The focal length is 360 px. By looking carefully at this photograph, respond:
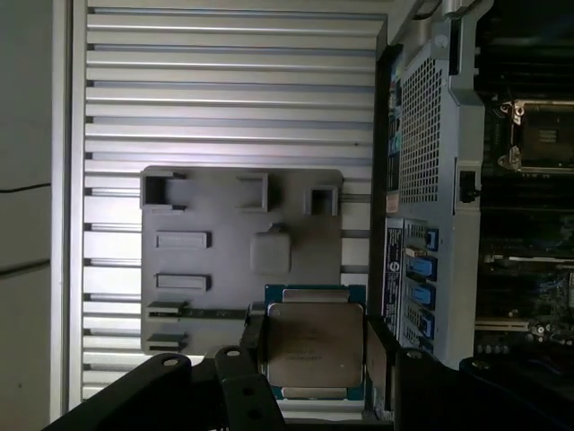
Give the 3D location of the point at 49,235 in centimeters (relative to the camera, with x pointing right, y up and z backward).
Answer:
(-83.9, -5.6, -123.7)

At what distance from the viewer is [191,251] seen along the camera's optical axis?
38.7 cm

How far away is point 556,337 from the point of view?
14.63 inches

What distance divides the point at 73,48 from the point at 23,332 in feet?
4.10

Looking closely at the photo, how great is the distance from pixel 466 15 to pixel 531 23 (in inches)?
6.21

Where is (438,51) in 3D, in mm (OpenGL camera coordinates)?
(99, 111, -232)

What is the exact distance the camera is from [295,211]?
1.265 ft

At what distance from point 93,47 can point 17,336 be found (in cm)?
128.2

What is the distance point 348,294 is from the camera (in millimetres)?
162

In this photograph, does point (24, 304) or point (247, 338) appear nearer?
point (247, 338)

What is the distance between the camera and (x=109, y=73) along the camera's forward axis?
1.276 feet

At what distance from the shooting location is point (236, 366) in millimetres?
105

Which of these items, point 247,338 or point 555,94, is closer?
point 247,338

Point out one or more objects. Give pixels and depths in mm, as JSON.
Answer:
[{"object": "cpu", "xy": [313, 347], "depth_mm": 157}]

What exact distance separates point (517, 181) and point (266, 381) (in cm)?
37.5

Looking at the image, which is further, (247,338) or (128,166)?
(128,166)

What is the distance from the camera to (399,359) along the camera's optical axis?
108 mm

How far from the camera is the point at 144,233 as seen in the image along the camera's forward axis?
1.268ft
